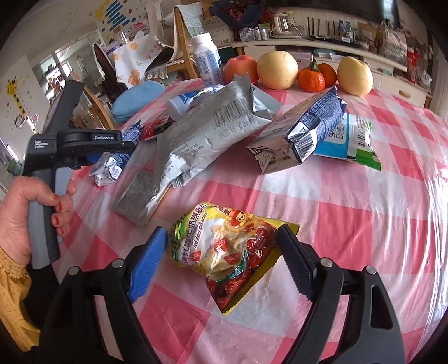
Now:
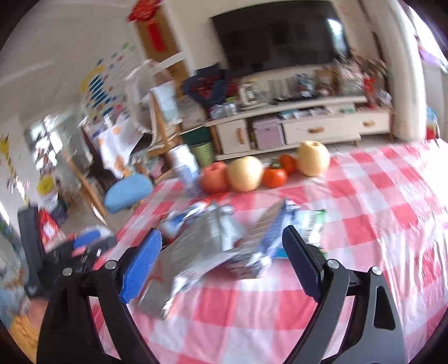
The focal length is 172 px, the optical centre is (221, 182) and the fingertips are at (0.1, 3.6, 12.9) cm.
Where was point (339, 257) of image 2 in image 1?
[389, 182]
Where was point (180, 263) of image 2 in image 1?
[180, 136]
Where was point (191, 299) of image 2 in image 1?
[189, 196]
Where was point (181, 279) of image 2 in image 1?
[178, 161]
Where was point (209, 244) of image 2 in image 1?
[230, 107]
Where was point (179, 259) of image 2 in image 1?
[180, 132]
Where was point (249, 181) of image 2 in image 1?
[282, 76]
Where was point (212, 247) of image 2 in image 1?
[234, 109]
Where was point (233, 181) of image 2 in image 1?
[264, 75]
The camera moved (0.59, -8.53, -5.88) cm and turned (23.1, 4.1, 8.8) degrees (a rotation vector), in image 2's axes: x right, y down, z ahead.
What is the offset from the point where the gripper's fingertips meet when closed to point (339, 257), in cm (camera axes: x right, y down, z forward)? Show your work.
Match in image 1: (389, 182)
Lens distortion: too large to triangulate
Estimated depth: about 18.3 cm
Right of the camera: about 16.7 cm
Down from the camera: about 10.5 cm
Offset = (right, down, depth) - fingertips = (16.7, 10.5, 18.3) - (0.1, 3.6, 12.9) = (16.6, 6.9, 5.4) cm
Between the fingers? no
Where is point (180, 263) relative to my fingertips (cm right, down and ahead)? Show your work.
Match in image 1: (180, 136)
Lens distortion: too large to triangulate
Estimated depth: about 21.7 cm
Right of the camera: about -5.7 cm
Down from the camera: about 11.3 cm
Offset = (right, down, depth) - fingertips = (-5.7, 11.3, 21.7) - (0.1, 3.6, 12.9) = (-5.8, 7.7, 8.8) cm
Between the fingers? no
